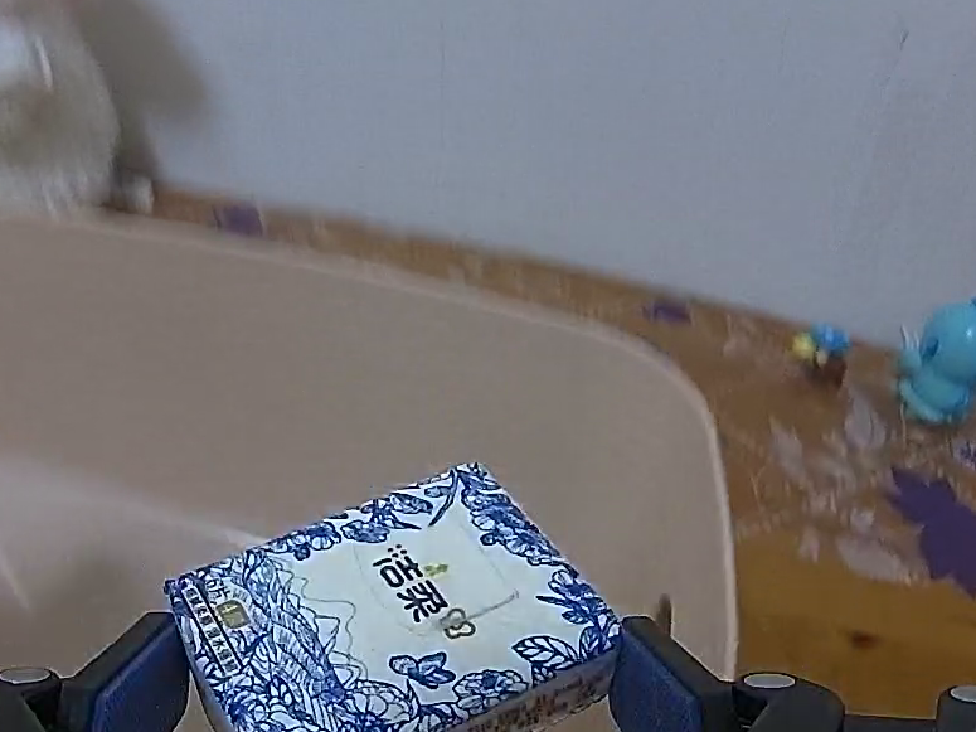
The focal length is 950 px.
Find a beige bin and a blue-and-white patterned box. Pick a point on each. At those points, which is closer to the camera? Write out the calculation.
Beige bin: at (144, 396), depth ≈ 31.5 cm
Blue-and-white patterned box: at (396, 640), depth ≈ 12.9 cm
Depths: 12.9 < 31.5
Closer: blue-and-white patterned box
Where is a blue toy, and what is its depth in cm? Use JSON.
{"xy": [942, 368], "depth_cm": 42.9}
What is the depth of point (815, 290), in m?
0.497
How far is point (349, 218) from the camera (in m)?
0.550
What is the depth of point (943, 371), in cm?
42.8
